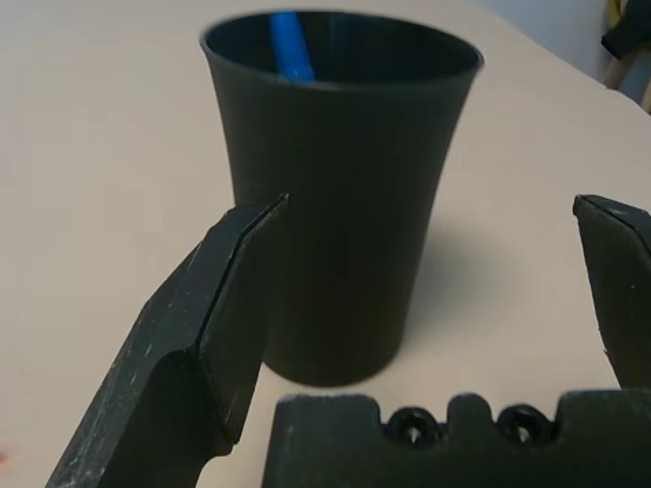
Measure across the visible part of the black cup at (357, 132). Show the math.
Actual size ≈ 12.5 cm
Edges: (334, 12), (399, 342)
Size in the image = √((399 - 334)² + (342 - 12)²) = 336 px
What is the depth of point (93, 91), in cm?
40.5
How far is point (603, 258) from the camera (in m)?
0.107
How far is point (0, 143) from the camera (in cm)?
32.3
